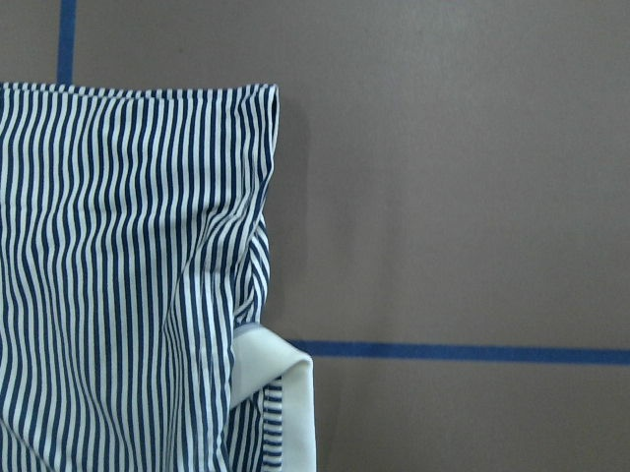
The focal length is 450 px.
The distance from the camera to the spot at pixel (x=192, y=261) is 264 mm.
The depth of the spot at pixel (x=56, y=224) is 274 mm.
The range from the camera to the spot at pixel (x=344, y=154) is 283 mm.
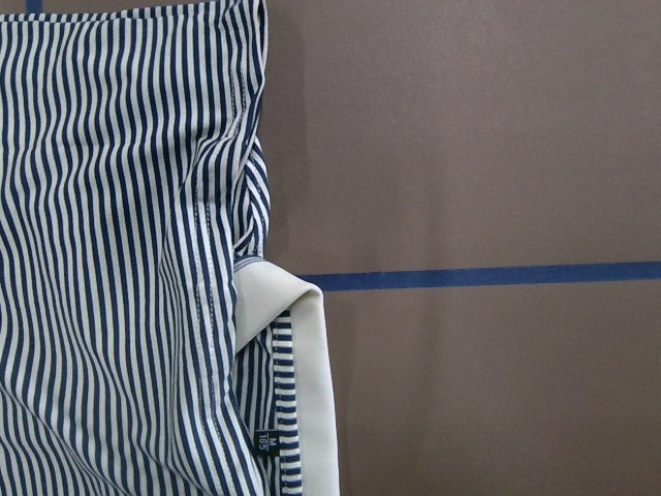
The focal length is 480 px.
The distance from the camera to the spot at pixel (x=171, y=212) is 252 mm.
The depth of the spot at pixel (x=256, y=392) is 258 mm.
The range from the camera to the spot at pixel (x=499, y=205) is 263 mm.
